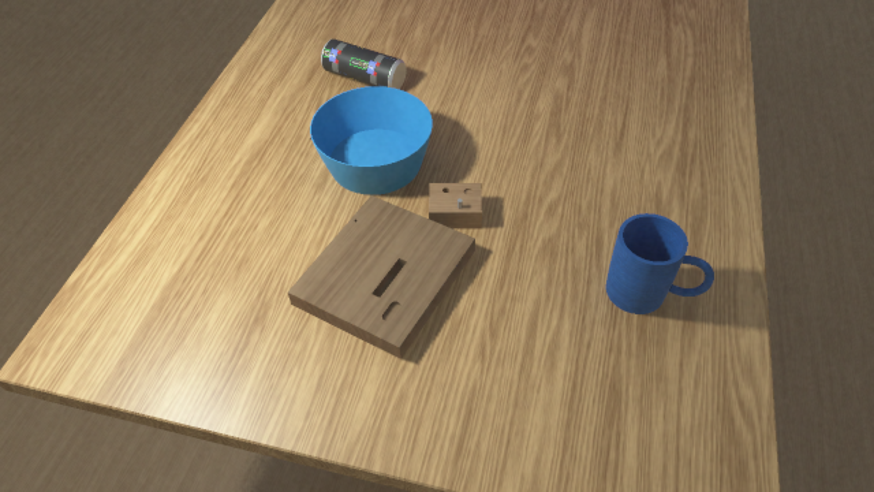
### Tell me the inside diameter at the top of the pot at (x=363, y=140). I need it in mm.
166

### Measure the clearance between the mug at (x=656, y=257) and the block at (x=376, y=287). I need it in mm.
168

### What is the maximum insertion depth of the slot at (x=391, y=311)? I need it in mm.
5

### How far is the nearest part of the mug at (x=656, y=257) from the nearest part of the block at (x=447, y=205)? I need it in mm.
175

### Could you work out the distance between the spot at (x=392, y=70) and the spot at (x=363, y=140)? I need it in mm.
128

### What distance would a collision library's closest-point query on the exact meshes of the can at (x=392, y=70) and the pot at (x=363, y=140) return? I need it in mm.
69

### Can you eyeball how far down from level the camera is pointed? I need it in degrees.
50

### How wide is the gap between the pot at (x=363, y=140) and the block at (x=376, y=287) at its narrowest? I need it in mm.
17

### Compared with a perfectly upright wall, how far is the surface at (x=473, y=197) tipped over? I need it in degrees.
85

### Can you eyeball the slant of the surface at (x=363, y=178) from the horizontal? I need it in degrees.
76

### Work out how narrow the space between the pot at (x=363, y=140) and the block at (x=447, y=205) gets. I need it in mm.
34

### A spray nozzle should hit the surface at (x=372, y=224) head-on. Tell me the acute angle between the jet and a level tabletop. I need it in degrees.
90

